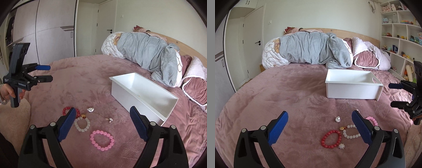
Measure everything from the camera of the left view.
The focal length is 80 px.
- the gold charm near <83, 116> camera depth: 11.3 in.
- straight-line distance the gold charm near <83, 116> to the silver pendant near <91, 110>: 1.7 in.
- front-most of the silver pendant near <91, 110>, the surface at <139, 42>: The silver pendant near <91, 110>.
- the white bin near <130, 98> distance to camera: 10.7 in.
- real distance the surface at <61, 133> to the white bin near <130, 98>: 10.0 in.
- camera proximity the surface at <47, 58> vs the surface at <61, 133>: The surface at <61, 133>.
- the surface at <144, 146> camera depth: 6.7 in.
